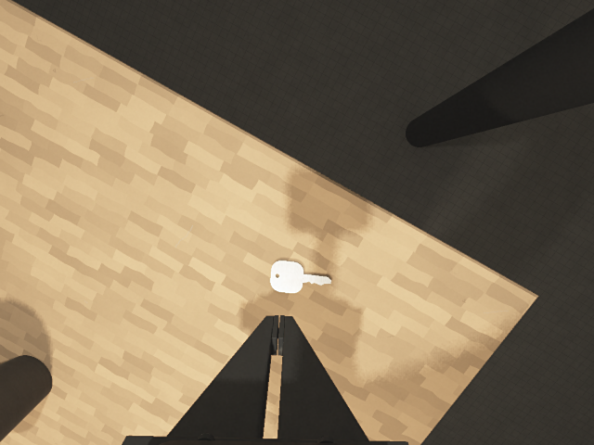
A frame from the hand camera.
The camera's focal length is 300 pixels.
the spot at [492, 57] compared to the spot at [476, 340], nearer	The spot at [476, 340].
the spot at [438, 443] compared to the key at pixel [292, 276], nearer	The key at pixel [292, 276].
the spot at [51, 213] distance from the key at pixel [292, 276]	22.8 cm.
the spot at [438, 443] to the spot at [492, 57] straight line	130.7 cm.
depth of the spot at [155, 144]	25.4 cm.
